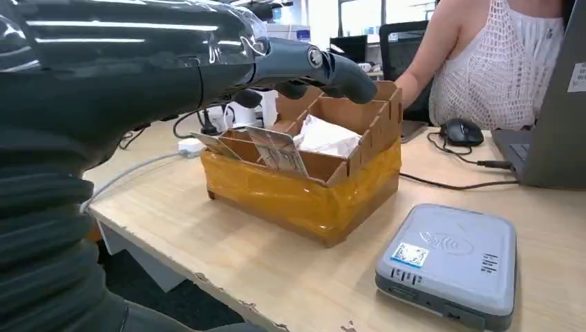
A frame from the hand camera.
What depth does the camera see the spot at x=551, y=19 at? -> The camera is 58.7 cm from the spot at x=551, y=19.
